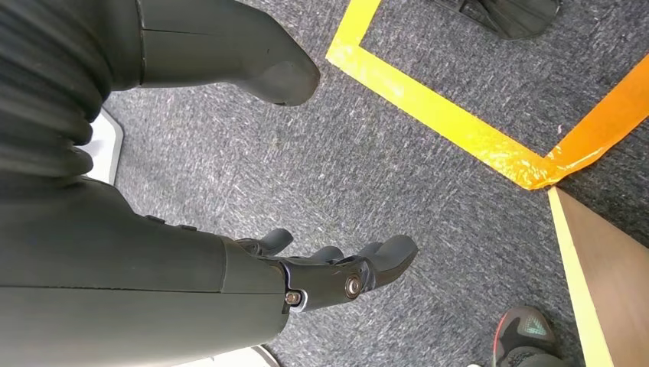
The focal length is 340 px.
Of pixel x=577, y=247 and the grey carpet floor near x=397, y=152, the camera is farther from the grey carpet floor near x=397, y=152.
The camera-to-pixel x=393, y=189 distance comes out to 72.6 centimeters.
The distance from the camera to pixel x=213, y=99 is 95.6 centimeters.
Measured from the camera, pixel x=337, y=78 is 73.6 centimeters away.
